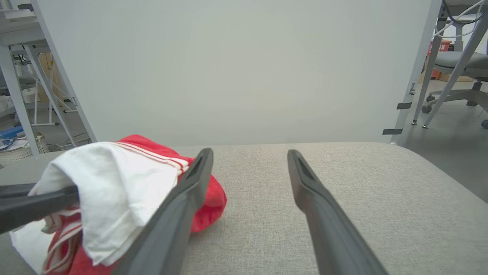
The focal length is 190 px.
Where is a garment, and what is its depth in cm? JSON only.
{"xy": [125, 179], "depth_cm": 15.3}
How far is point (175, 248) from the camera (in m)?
0.062
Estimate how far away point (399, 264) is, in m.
0.194
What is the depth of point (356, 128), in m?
0.644
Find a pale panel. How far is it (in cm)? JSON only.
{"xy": [229, 76], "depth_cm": 60.3}
